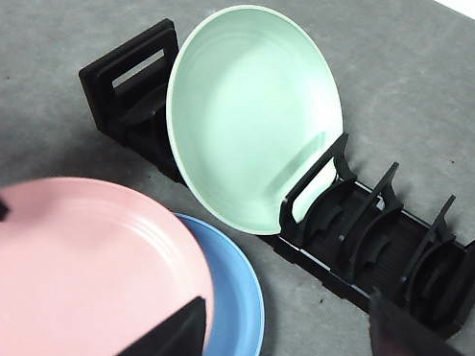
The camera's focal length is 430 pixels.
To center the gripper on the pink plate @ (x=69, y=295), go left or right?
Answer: left
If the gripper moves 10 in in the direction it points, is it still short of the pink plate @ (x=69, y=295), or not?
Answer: no
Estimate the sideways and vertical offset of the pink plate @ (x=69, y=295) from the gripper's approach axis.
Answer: left 6.2 in / down 4.0 in
